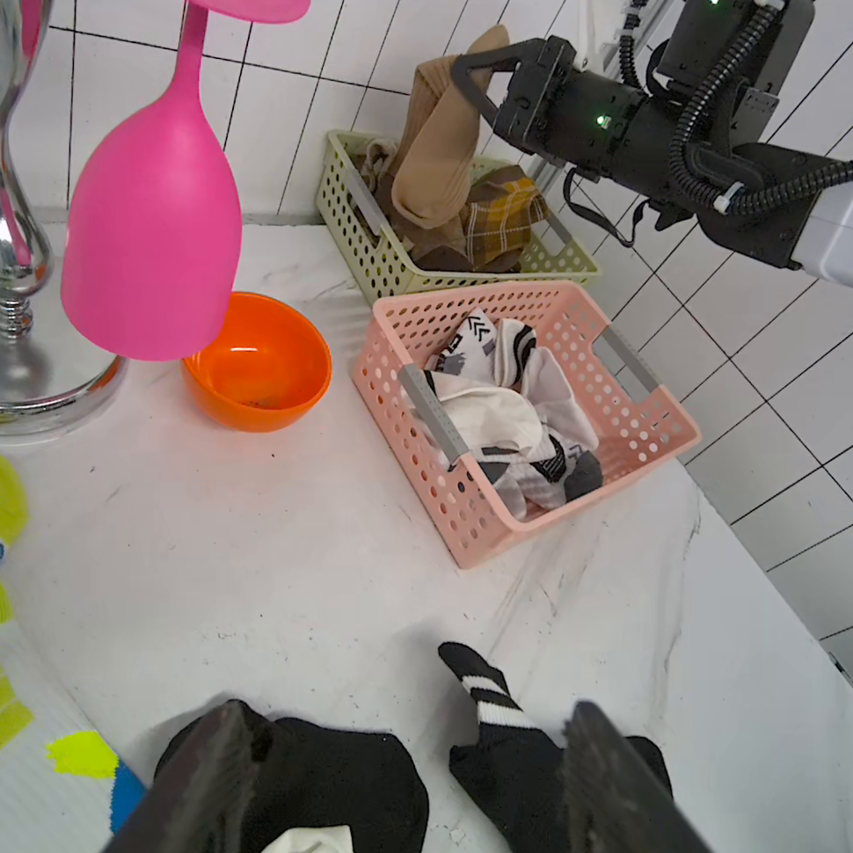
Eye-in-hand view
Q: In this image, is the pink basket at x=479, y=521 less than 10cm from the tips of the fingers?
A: no
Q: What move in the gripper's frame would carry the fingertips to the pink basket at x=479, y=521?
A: right by 6.9cm, down by 18.1cm, forward by 27.8cm
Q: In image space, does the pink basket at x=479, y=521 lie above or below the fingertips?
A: above
